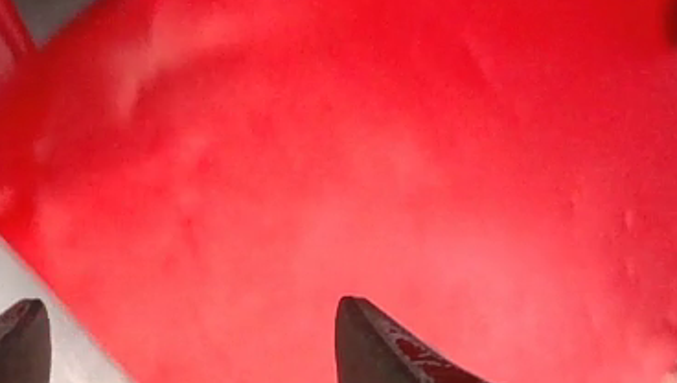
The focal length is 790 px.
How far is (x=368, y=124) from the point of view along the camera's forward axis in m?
0.19

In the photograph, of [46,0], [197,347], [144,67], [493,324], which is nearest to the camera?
[144,67]

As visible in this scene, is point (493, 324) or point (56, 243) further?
point (493, 324)

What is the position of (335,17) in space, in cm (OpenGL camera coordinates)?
(-0.1, 3.9, -18.1)

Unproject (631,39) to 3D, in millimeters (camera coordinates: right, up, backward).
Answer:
(80, 42, -238)

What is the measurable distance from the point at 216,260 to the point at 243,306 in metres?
0.01

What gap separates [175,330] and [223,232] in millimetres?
26

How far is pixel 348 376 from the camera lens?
13.5cm

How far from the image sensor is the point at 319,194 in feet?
0.63

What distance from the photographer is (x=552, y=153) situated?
233mm

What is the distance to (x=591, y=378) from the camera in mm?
272

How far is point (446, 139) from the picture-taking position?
0.685 feet

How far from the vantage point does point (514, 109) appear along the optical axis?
0.22 metres

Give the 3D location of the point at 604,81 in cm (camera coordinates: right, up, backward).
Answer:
(7.2, 3.0, -23.6)

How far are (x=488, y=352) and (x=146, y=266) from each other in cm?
11.7

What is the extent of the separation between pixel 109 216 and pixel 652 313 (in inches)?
7.67

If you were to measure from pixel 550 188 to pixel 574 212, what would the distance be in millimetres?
14

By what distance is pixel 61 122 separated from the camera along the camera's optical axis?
0.15 m

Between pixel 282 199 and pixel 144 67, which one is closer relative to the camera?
pixel 144 67

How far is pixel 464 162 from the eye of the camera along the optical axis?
0.704ft

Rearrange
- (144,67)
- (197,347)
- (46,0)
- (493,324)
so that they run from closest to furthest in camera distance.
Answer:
(144,67) < (197,347) < (46,0) < (493,324)

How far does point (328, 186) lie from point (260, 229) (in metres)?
0.02

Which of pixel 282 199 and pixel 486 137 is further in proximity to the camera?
pixel 486 137
